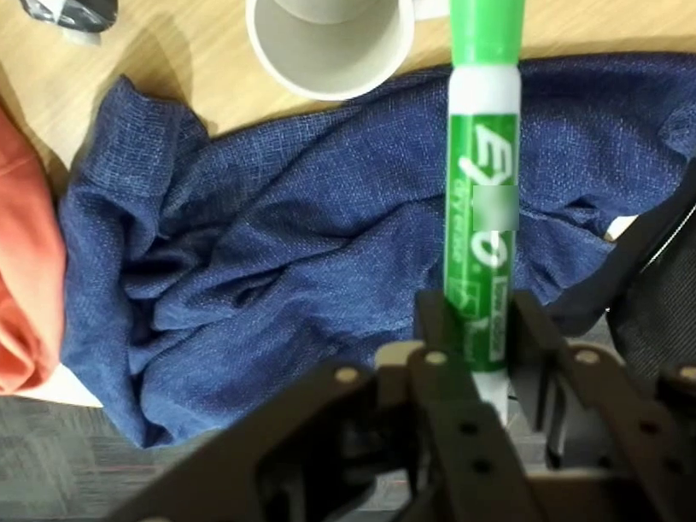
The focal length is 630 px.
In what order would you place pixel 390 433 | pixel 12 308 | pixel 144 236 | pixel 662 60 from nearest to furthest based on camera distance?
pixel 390 433, pixel 662 60, pixel 144 236, pixel 12 308

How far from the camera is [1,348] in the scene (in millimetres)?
636

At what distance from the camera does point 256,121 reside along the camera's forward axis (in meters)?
0.50

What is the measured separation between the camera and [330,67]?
1.278 feet

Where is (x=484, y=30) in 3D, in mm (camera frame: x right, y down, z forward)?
(31, -53, 144)

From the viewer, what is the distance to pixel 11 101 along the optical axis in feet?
1.53

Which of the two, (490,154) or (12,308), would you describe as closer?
(490,154)

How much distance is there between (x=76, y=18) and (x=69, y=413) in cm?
226.3

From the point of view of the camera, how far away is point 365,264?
549mm

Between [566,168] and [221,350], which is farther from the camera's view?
[221,350]

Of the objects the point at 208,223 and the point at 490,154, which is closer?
the point at 490,154

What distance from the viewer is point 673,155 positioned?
456 millimetres

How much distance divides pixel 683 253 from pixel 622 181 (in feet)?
2.00

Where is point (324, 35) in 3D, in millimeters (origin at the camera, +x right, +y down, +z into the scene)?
(-15, -148, 411)

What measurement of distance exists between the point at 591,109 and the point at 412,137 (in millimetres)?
134

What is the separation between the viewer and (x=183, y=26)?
0.43 m

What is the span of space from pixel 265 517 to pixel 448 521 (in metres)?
0.03

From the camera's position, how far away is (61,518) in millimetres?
2970

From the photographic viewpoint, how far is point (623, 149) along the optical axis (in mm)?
459

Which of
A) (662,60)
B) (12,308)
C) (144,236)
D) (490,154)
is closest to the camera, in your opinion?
(490,154)

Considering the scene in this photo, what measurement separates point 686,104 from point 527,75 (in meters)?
0.14

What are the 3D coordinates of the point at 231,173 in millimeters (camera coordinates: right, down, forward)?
(-97, -73, 522)

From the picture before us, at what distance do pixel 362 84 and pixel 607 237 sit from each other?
35.9cm
